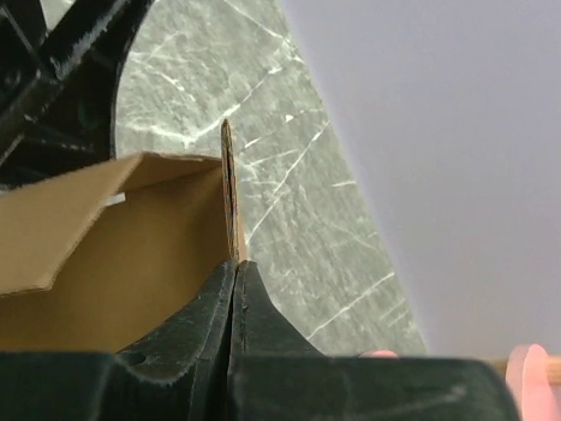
Operator: dist the surface at [91, 7] to the surface at [167, 348], in inches?
Robot: roughly 5.0 inches
Operator: More than 4 inches between the camera and the surface at [198, 178]? Reply YES or NO.
Robot: YES
Operator: Can you tell me whether the surface at [91, 7] or the surface at [507, 84] is closer to the camera?
Robot: the surface at [91, 7]
Operator: Tell me the distance from the viewpoint to the surface at [162, 4]. In inches, please.
Robot: roughly 17.5 inches
Operator: From the camera, how far is the surface at [99, 49], in inches?
Robot: roughly 6.6 inches
